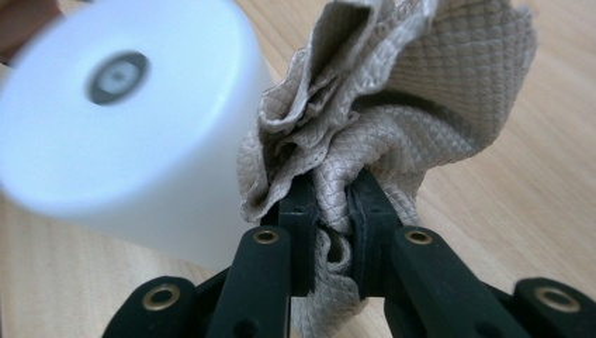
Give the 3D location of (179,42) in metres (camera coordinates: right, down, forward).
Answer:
(-0.033, -0.035, 0.086)

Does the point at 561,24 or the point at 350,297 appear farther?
the point at 561,24

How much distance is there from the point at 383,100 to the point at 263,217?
46 millimetres

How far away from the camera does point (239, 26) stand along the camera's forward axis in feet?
0.279

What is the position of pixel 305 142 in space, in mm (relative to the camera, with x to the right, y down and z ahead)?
(2, -7, 83)

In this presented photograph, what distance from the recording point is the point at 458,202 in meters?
0.166

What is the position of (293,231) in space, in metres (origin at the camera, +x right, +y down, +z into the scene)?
(-0.001, 0.015, 0.075)

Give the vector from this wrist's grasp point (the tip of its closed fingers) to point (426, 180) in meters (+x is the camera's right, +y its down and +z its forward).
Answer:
(0.065, 0.000, 0.062)

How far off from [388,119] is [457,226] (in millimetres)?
108

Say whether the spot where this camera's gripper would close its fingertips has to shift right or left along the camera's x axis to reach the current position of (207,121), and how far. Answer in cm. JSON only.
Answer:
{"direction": "left", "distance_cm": 3.1}

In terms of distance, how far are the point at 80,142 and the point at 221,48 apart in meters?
0.044

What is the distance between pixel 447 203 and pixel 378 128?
0.355 feet

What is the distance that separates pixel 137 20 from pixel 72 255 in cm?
17.8

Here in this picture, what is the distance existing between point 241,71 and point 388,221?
5.4 cm

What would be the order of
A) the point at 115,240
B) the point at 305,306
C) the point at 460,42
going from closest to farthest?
1. the point at 460,42
2. the point at 305,306
3. the point at 115,240

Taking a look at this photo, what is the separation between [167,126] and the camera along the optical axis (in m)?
0.076

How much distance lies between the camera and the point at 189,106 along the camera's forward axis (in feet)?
0.253

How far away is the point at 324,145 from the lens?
84mm

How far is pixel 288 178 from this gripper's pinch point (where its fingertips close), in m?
0.030

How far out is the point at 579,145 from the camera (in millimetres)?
166

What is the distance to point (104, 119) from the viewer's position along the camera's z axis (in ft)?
0.262

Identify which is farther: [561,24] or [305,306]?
[561,24]

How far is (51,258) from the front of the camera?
0.201m

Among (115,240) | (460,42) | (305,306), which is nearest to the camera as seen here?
(460,42)

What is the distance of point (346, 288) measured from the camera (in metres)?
0.080

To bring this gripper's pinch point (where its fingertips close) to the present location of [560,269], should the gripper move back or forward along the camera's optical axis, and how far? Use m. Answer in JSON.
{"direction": "forward", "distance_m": 0.032}
